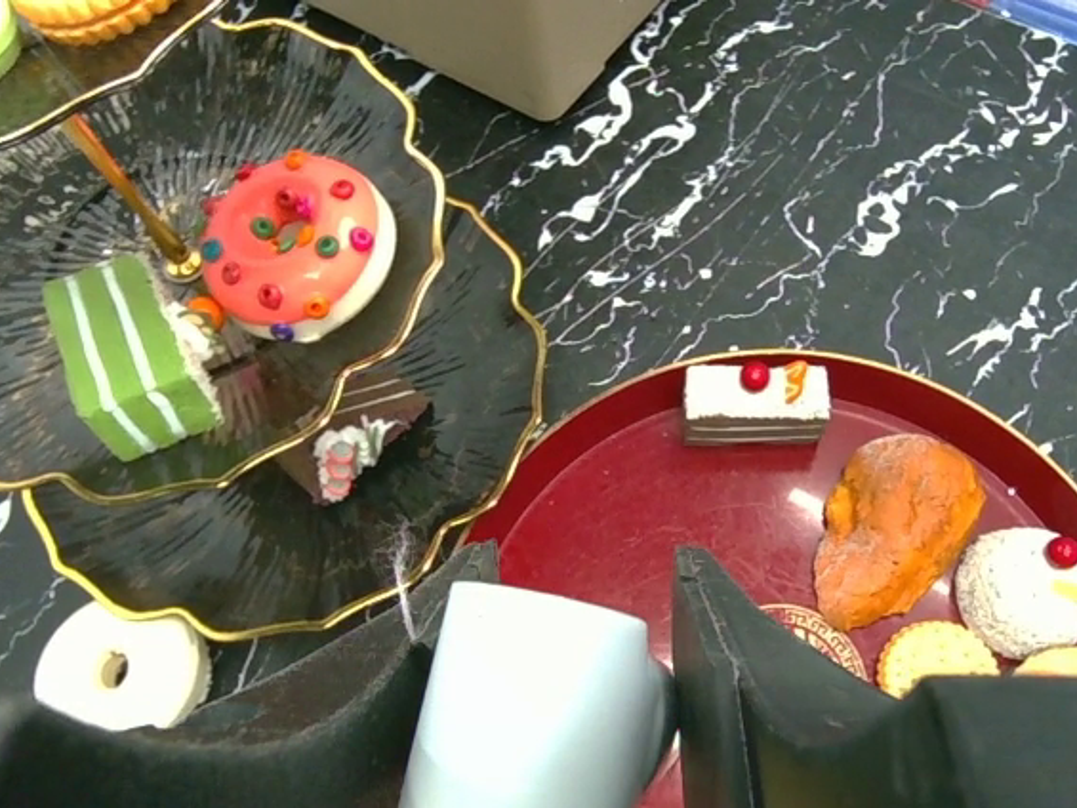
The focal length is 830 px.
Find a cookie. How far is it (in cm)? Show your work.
Pixel: (934, 648)
Opposite edges: (877, 667), (983, 643)
Size in the image = √((983 - 877)² + (667 - 643)²) = 109 px
Real size ≈ 4.5 cm
Depth = focal length × real size / size in the image = 830 × 4.5 / 109 = 34.3 cm
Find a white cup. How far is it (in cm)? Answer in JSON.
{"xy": [548, 706], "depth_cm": 9.5}
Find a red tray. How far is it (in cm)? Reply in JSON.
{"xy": [620, 494], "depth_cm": 39.1}
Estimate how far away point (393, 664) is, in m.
0.090
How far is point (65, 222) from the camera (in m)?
0.308
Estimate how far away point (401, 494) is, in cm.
39.2
